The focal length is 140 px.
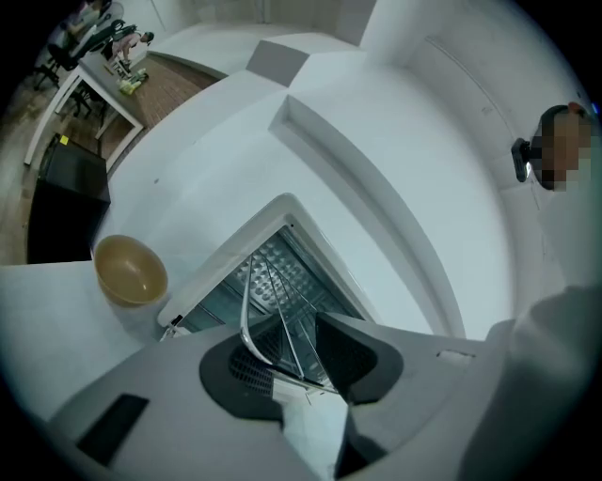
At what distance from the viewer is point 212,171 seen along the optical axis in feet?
1.850

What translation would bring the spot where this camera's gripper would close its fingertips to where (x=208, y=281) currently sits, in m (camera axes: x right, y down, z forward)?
(-0.118, -0.006, 0.039)

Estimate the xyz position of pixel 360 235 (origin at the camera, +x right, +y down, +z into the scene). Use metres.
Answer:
(0.275, -0.028, 0.628)

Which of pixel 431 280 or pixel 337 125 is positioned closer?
pixel 337 125

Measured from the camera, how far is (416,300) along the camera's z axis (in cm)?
64.3

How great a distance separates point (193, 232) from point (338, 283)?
627mm

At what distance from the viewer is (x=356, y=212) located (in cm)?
63.3

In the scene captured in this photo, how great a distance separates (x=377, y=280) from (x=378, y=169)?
49.9 centimetres

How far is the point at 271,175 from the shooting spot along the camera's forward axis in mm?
601

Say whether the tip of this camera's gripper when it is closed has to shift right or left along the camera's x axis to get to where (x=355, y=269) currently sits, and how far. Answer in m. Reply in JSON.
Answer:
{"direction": "right", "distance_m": 0.235}

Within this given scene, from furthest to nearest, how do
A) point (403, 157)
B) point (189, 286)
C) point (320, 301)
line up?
point (403, 157) > point (320, 301) > point (189, 286)

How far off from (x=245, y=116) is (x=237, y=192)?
342 mm

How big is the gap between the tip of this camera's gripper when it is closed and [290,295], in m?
0.351

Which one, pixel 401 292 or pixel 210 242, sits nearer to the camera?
pixel 210 242

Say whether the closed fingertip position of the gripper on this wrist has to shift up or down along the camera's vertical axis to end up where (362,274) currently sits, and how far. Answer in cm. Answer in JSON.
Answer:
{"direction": "down", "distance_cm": 10.1}

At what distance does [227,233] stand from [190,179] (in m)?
0.311

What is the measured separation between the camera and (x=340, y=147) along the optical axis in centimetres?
56.3

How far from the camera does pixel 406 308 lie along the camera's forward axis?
24.92 inches

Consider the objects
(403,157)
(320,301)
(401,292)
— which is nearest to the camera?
(320,301)

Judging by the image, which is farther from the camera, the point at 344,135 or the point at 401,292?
the point at 401,292

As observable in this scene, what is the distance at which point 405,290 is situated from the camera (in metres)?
0.638

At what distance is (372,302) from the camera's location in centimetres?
61.2

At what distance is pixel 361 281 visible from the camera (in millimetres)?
612

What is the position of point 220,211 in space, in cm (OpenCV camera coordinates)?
(-34.5, -12.7, 55.6)

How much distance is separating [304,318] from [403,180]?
0.672 m

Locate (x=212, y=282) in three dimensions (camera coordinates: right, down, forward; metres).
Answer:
(-0.107, 0.049, 0.151)

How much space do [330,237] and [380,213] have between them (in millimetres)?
293
